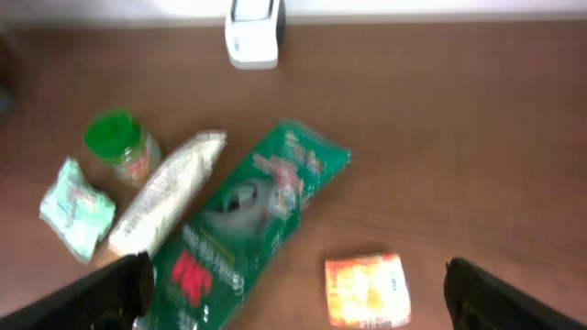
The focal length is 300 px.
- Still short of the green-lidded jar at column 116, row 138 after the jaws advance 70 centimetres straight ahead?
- No
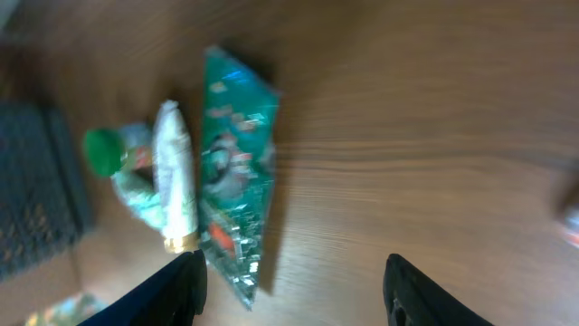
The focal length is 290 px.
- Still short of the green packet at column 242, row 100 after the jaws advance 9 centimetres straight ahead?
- Yes
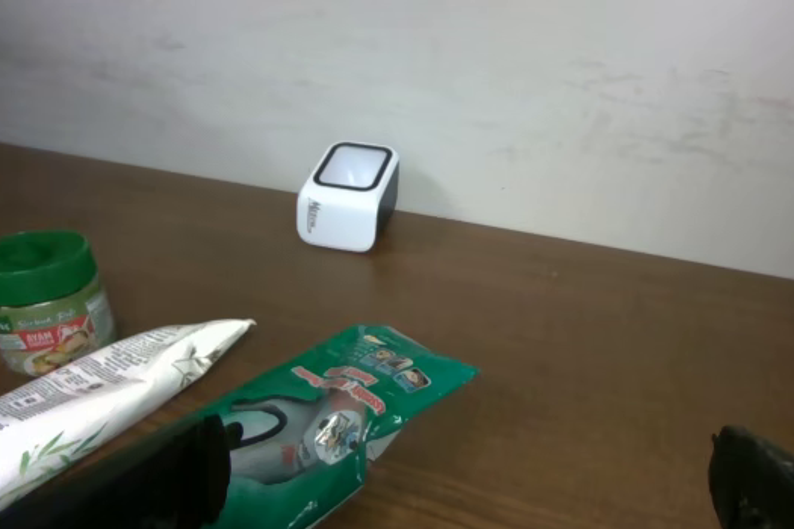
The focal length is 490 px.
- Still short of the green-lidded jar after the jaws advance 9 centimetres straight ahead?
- Yes
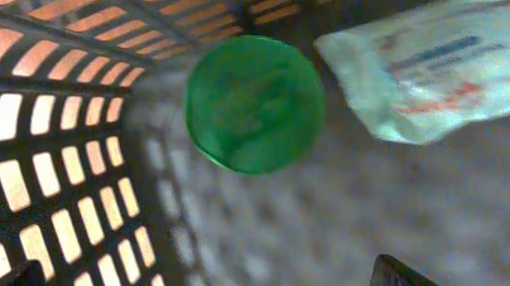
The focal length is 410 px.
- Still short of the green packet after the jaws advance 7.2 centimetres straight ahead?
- Yes
